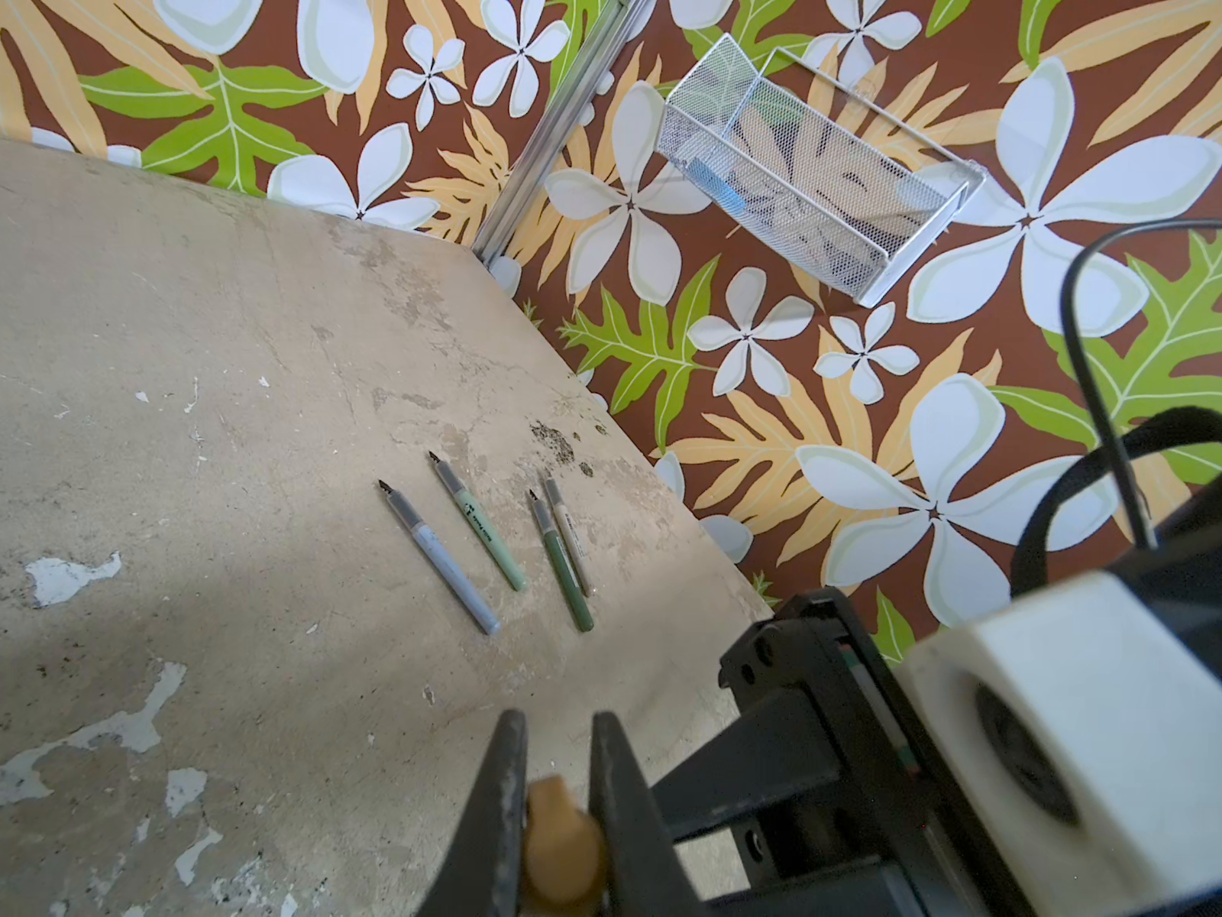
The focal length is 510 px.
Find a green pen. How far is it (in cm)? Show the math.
Pixel: (455, 485)
Edges: (432, 452), (524, 588)
Apparent size = sqrt((524 - 432)^2 + (588 - 452)^2) = 164 px
Physical size ≈ 12.0 cm
Depth = focal length * physical size / apparent size = 510 * 12.0 / 164 = 37.3 cm
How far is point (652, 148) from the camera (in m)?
0.668
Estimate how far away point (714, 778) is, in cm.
12.1
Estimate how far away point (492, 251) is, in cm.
79.9
